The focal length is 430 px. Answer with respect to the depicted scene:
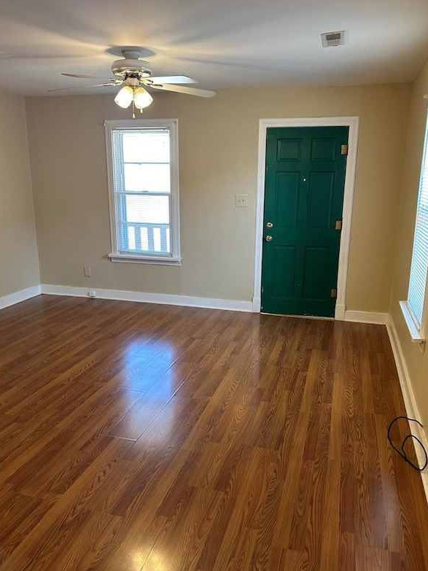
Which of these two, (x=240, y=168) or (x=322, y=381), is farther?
(x=240, y=168)

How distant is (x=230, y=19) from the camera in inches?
101

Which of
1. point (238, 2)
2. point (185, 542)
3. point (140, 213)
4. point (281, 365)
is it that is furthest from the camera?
point (140, 213)

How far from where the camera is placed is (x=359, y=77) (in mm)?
4016

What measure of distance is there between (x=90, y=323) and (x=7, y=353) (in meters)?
0.99

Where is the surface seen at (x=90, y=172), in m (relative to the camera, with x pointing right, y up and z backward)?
(-1.55, 1.41, -5.34)

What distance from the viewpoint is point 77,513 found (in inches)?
78.3

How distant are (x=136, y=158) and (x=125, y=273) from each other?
4.70 ft

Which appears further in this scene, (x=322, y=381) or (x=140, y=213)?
(x=140, y=213)

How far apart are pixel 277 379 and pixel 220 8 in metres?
2.54

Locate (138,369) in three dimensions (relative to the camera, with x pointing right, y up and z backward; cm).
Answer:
(-63, -70, -354)

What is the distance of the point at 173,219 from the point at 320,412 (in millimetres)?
3047

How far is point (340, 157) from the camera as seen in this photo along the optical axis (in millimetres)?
4513

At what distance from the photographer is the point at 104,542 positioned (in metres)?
1.83

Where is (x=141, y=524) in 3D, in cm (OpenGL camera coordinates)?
(-33, -110, -193)

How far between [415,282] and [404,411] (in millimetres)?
939

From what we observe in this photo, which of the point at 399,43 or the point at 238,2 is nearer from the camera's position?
the point at 238,2

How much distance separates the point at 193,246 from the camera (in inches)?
204

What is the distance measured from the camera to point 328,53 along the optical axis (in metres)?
3.25

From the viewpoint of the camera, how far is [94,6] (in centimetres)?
240

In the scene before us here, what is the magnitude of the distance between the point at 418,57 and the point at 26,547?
4.05 m

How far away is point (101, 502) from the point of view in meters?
2.06

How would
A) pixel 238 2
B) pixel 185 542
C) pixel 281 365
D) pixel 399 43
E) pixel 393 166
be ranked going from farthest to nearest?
pixel 393 166
pixel 281 365
pixel 399 43
pixel 238 2
pixel 185 542
